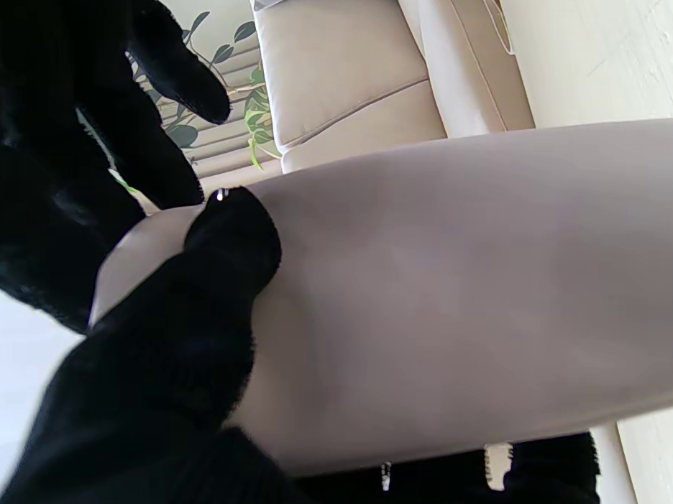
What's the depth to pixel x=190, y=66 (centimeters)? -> 16.5 cm
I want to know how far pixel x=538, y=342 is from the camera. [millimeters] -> 95 mm
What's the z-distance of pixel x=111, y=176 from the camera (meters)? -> 0.133 m
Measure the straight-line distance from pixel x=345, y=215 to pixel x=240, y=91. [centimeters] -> 51.2 cm
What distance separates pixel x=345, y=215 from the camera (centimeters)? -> 12.0 cm
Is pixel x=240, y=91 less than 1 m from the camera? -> yes
